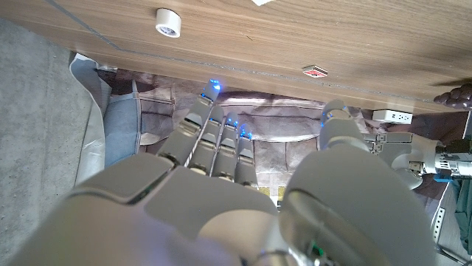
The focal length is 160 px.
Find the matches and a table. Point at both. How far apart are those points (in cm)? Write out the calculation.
Matches: at (314, 72), depth ~ 42.5 cm
Table: at (296, 29), depth ~ 28.3 cm
Difference across the image ~ 9.8 cm
Depth difference = 42.5 - 28.3 = 14.2 cm
Straight-line distance = sqrt(difference across the image**2 + depth difference**2) = sqrt(9.8**2 + 14.2**2) = 17.3 cm
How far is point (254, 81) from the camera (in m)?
0.630
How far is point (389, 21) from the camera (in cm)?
23.6
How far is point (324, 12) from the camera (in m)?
0.235
